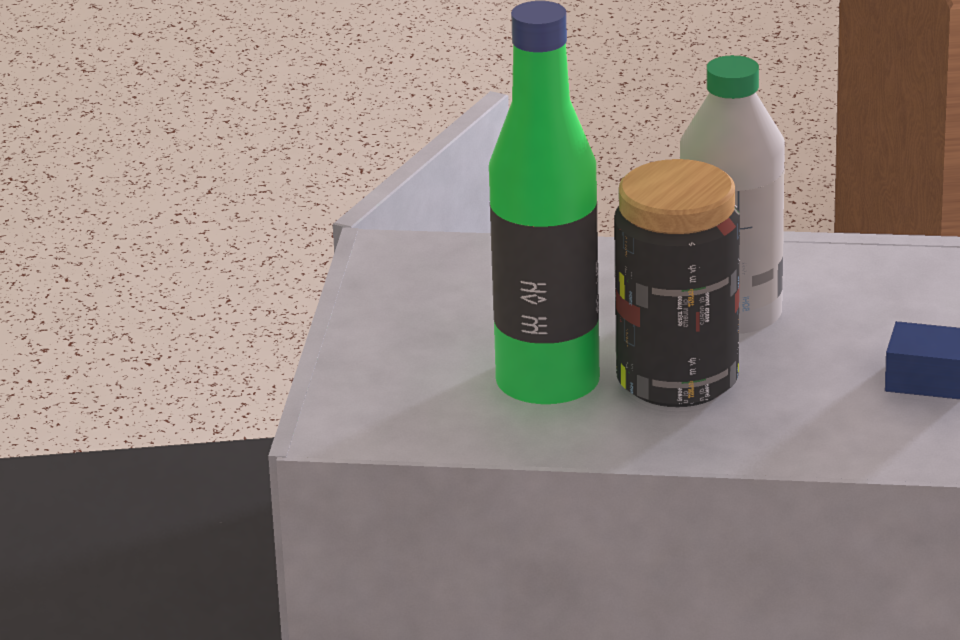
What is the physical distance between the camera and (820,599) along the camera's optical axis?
1929 mm

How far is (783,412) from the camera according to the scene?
6.409 ft

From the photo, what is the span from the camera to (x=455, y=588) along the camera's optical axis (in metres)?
1.955

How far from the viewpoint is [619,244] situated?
6.325 ft

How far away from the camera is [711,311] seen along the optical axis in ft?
6.329

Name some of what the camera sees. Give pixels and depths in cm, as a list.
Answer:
- bottle (544, 224): 191.1 cm

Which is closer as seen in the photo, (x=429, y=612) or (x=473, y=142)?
(x=429, y=612)

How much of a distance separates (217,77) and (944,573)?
3020 mm

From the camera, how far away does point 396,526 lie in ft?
6.361

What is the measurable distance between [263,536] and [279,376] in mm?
1761

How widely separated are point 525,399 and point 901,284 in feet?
0.847

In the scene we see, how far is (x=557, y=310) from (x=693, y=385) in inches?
3.47

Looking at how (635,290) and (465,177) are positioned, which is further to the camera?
(465,177)

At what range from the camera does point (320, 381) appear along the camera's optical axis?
199.9cm

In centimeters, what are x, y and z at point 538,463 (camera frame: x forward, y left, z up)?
(191.5, -3.2, -7.9)

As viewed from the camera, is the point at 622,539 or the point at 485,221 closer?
the point at 622,539

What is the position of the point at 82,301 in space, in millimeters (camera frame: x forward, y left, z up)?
(4289, 492, 23)

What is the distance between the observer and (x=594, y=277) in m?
1.949
